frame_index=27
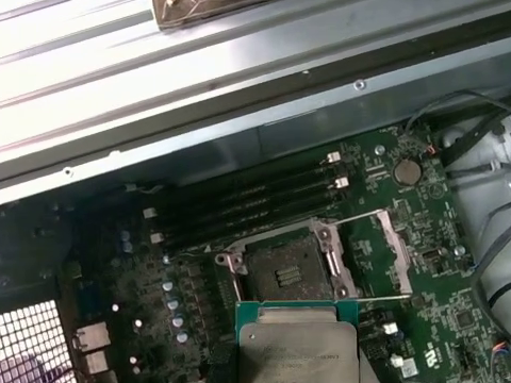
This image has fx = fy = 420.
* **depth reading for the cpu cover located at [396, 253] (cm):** 32
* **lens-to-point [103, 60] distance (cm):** 38
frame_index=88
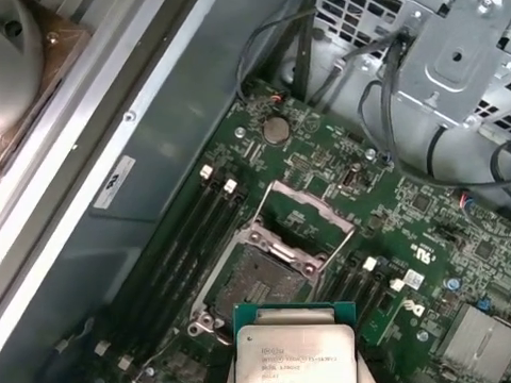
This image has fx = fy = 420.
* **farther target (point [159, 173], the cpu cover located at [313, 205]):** cpu cover located at [313, 205]
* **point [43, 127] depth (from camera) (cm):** 36
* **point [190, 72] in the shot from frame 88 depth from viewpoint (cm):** 23
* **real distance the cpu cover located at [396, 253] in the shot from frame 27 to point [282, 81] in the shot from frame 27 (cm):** 19
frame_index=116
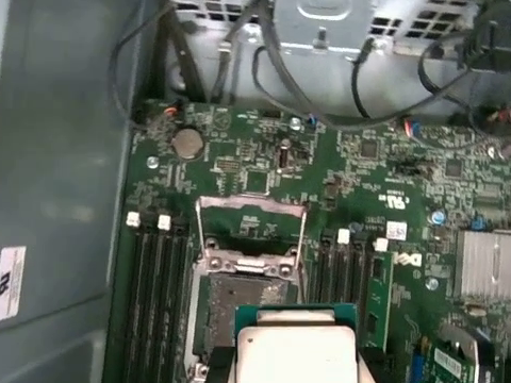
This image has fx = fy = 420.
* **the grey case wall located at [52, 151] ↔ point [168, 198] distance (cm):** 10
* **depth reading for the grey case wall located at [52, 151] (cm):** 20
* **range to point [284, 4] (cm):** 21
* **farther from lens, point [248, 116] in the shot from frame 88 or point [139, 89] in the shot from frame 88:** point [248, 116] in the shot from frame 88
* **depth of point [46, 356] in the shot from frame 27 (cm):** 27
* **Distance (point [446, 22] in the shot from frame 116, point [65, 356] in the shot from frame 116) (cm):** 31
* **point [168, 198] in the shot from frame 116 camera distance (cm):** 29
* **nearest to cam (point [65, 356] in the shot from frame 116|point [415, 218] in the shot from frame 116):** point [65, 356] in the shot from frame 116
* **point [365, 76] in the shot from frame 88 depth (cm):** 34
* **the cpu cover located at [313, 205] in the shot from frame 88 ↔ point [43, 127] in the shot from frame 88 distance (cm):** 24
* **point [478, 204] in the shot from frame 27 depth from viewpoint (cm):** 34
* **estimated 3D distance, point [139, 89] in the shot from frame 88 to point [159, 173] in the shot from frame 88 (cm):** 10
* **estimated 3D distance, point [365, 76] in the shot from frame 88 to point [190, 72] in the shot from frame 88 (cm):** 17
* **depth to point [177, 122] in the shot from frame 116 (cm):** 29
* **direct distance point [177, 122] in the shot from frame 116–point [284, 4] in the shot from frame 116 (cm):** 12
